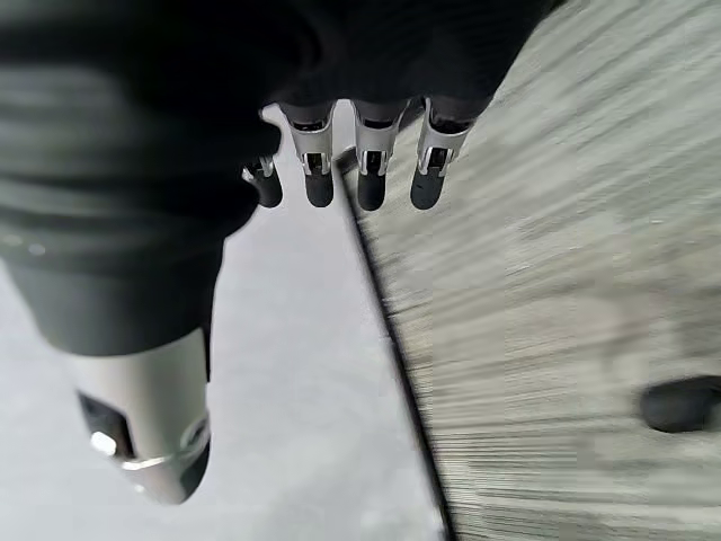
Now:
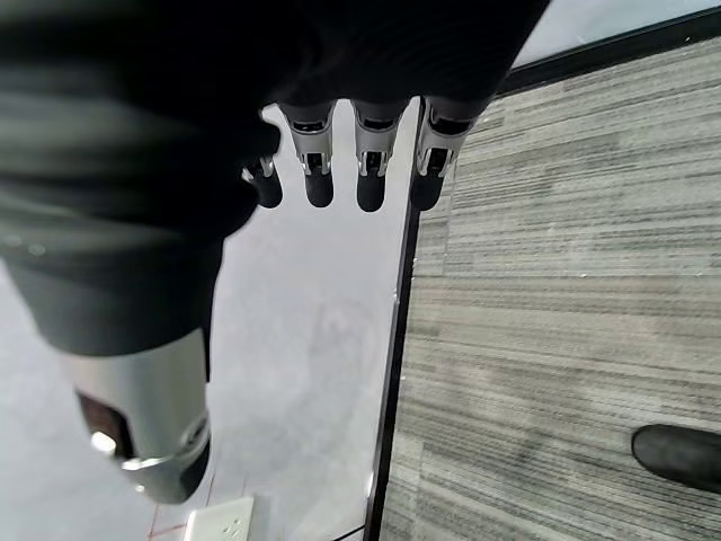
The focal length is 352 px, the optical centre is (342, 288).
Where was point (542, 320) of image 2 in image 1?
[517, 317]
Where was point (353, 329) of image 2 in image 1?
[360, 393]
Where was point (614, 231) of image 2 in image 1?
[542, 219]
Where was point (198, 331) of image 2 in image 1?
on the gripper
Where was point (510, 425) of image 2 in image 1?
[531, 420]
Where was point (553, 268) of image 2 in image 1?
[507, 268]
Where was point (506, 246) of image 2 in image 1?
[461, 262]
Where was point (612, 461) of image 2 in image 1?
[627, 424]
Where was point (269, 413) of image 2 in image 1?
[314, 506]
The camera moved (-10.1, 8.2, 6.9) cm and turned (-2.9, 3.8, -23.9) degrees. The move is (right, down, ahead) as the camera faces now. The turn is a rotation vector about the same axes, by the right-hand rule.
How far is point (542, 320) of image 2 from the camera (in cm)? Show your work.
Match in image 1: (517, 317)
Lens distortion: small
Without the rotation = (517, 317) rotated by (2.9, -3.8, 23.9) degrees = (466, 360)
Parallax in x = 466 - 542 = -76 px
Pixels from centre = 466 - 342 = 124 px
Depth = (focal length * move right - pixels from centre * move ahead) / parallax = (352 * (-10.1) - 124 * 6.9) / (-76) = (-3555.2 - 855.6) / (-76) = -4410.8 / (-76) = 58.0 cm
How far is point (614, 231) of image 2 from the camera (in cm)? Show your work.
Match in image 1: (542, 219)
Lens distortion: small
Without the rotation = (542, 219) rotated by (2.9, -3.8, 23.9) degrees = (528, 284)
Parallax in x = 528 - 614 = -86 px
Pixels from centre = 528 - 342 = 186 px
Depth = (focal length * move right - pixels from centre * move ahead) / parallax = (352 * (-10.1) - 186 * 6.9) / (-86) = (-3555.2 - 1283.4) / (-86) = -4838.6 / (-86) = 56.3 cm
